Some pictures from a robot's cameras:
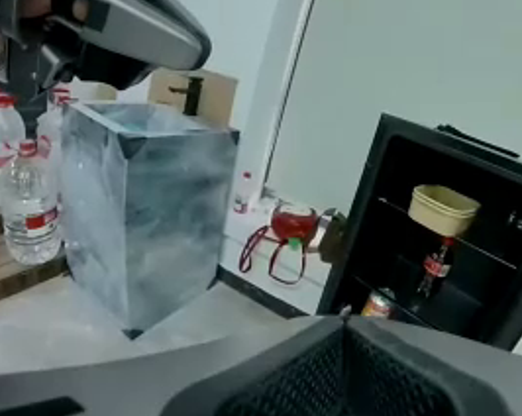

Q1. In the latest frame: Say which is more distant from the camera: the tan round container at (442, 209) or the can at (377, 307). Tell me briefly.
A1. The can.

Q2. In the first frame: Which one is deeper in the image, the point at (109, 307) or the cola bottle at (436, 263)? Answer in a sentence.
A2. It would be the point at (109, 307).

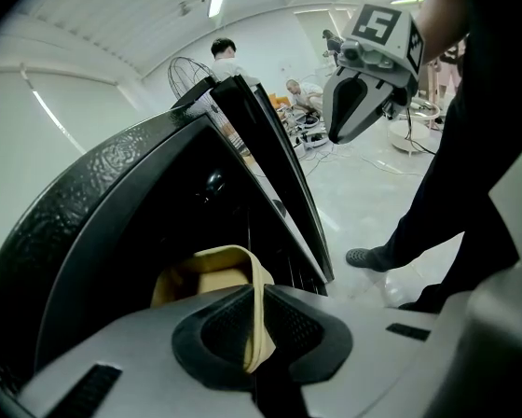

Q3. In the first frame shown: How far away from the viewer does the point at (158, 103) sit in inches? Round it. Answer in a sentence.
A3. I'd estimate 57 inches.

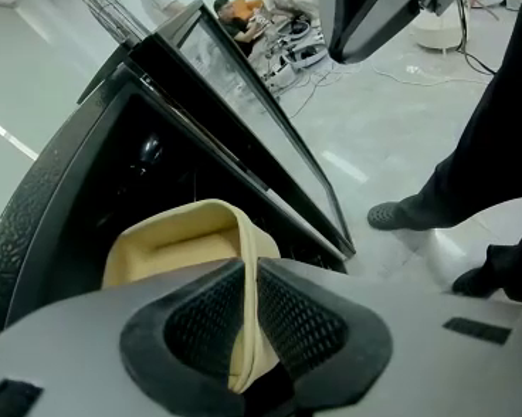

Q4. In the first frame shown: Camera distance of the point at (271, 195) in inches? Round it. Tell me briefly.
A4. Close to 62 inches.

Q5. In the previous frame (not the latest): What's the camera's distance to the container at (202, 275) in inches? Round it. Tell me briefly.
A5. Approximately 7 inches.

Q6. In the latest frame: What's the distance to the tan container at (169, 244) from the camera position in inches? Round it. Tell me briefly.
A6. Estimated at 7 inches.

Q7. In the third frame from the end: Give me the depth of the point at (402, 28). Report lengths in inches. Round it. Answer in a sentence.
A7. The camera is 40 inches from the point at (402, 28).

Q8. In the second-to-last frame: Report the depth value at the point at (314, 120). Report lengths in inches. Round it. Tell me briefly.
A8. Around 85 inches.

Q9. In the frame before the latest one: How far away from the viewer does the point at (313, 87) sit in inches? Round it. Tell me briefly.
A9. Depth: 75 inches.

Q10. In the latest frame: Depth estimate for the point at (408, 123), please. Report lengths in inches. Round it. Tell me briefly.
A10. Estimated at 41 inches.

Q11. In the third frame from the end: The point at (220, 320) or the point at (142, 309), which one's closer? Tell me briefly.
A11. the point at (142, 309)

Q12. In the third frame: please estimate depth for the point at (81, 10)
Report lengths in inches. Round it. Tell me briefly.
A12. Roughly 61 inches.

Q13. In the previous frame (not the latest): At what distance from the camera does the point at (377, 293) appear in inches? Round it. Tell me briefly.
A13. About 25 inches from the camera.

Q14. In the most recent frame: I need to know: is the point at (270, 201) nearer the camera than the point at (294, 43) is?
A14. Yes.

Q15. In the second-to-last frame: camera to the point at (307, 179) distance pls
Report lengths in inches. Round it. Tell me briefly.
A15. Roughly 59 inches from the viewpoint.

